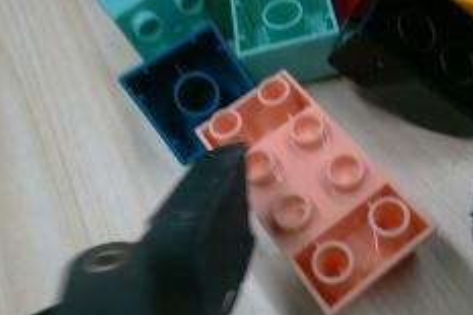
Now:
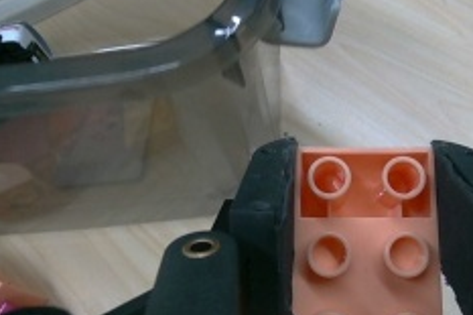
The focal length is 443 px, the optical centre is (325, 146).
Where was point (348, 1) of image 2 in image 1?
out of view
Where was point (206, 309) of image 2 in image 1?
on the gripper
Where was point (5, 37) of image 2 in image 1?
out of view
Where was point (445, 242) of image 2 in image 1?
on the gripper
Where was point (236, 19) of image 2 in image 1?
out of view
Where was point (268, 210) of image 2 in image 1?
on the gripper
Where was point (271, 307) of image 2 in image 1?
on the gripper
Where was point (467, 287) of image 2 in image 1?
on the gripper
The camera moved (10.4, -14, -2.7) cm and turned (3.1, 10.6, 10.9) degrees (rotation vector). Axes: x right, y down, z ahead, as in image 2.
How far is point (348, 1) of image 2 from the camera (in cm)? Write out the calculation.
In image 1: out of view, so can't triangulate
Depth: about 30.1 cm
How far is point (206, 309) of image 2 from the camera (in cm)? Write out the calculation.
In image 1: it moves with the camera, so can't triangulate
Depth: about 5.6 cm
